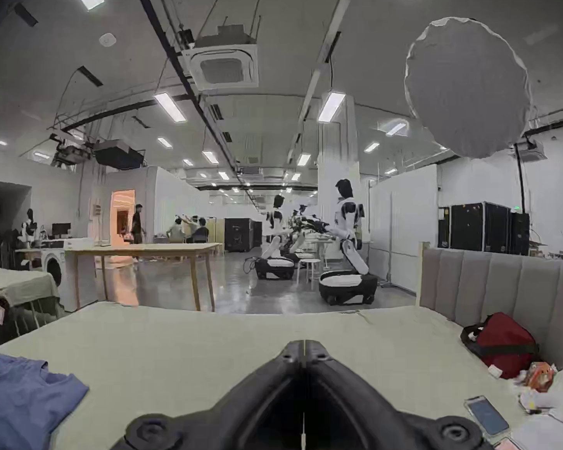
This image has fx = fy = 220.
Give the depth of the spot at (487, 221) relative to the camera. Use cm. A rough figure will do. Somewhere near 267 cm.
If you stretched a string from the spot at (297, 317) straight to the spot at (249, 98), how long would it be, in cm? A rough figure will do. I'd say 682 cm.
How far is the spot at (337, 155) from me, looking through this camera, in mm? Looks like 6064 mm.
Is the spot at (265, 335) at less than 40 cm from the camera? no
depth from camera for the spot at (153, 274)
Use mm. 4528 mm.
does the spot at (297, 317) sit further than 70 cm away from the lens yes
